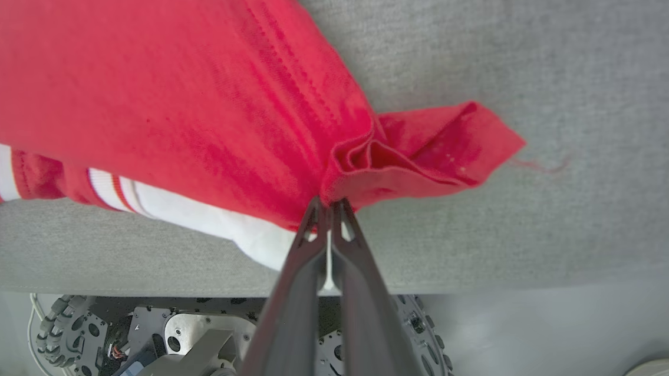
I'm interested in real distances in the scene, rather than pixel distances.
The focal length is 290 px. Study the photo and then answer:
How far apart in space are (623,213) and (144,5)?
0.210 meters

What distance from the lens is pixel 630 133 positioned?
0.102 m

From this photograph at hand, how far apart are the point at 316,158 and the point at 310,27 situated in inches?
1.98

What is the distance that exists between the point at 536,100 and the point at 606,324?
23.12 inches

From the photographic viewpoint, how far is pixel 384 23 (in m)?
0.106

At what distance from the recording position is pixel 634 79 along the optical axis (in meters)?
0.098

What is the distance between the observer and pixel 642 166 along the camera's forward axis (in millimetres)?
105

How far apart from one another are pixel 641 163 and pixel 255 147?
0.150 m

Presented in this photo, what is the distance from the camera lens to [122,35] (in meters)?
0.116

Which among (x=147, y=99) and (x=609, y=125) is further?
(x=147, y=99)

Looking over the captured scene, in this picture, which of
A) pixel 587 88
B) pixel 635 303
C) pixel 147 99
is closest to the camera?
pixel 587 88

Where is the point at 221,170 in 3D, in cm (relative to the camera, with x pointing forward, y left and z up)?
(12.6, 5.0, 0.8)

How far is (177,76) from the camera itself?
0.389ft

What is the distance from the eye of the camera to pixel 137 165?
128 millimetres

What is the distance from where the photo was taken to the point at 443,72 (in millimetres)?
107

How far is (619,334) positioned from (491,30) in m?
0.637

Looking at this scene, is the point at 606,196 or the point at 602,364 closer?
the point at 606,196

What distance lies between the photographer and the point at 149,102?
0.124 meters

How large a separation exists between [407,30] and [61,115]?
6.38 inches

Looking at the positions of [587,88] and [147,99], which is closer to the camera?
[587,88]

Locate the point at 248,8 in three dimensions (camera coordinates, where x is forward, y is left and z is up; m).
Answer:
(0.107, 0.033, 0.069)

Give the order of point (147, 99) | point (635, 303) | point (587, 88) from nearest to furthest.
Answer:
point (587, 88) → point (147, 99) → point (635, 303)

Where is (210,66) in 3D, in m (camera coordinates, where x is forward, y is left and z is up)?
(0.115, 0.051, 0.050)
